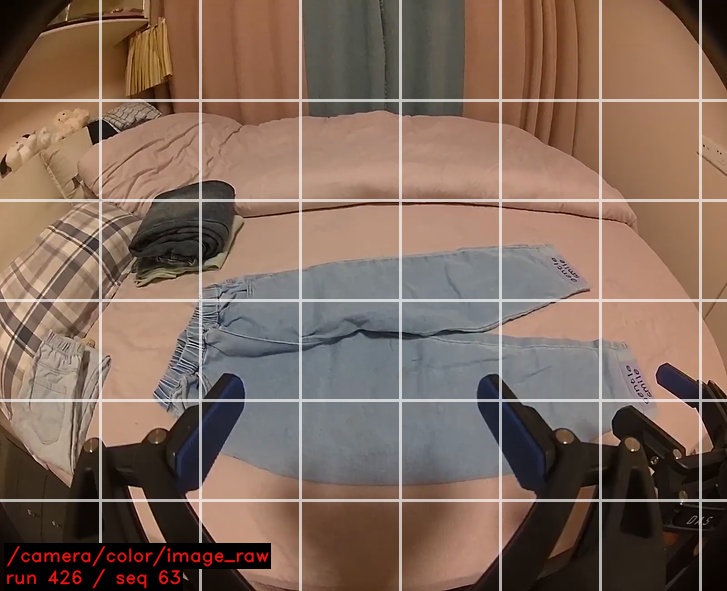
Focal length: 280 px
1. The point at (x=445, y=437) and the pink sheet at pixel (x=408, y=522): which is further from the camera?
The point at (x=445, y=437)
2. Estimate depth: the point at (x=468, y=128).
89.3 cm
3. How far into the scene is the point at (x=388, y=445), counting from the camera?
23.5 cm
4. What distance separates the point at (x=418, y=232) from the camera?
50.3 cm
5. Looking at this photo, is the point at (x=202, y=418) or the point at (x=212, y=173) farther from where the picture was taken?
The point at (x=212, y=173)
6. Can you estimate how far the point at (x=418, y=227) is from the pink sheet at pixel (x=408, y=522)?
47.4 cm
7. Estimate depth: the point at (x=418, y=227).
51.7 cm
